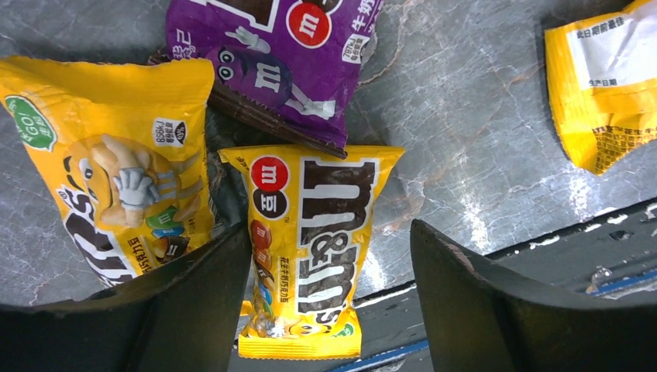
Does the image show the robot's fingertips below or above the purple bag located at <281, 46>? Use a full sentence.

In the image, the robot's fingertips are below the purple bag located at <281, 46>.

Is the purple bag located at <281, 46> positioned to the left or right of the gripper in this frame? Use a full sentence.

To bring the tool in line with the purple bag located at <281, 46>, nudge it left.

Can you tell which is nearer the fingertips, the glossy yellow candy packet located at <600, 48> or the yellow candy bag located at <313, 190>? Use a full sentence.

Of the glossy yellow candy packet located at <600, 48> and the yellow candy bag located at <313, 190>, the one the claw is nearest to is the yellow candy bag.

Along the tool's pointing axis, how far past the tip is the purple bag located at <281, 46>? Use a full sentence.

Looking down the gripper's axis, the fingertips are behind the purple bag located at <281, 46> by 0.6 centimetres.

